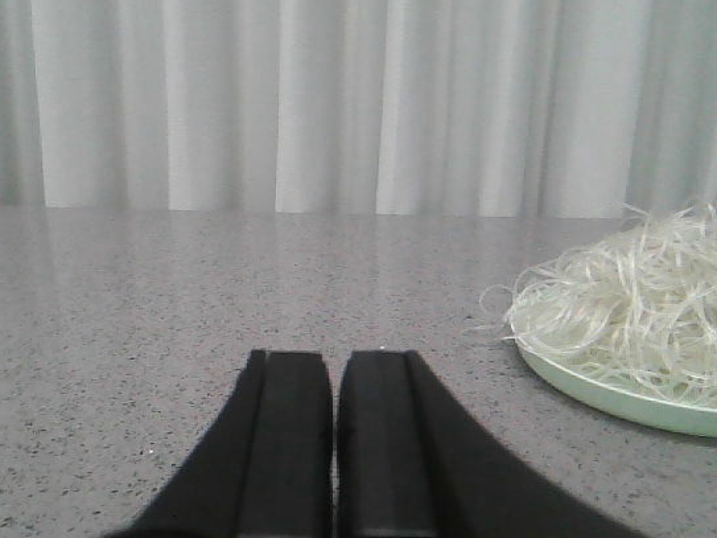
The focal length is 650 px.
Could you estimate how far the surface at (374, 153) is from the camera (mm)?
About 796 millimetres.
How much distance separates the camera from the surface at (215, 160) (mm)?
About 797 millimetres.
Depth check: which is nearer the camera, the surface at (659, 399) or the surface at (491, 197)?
The surface at (659, 399).
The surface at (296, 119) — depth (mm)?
About 773 millimetres.
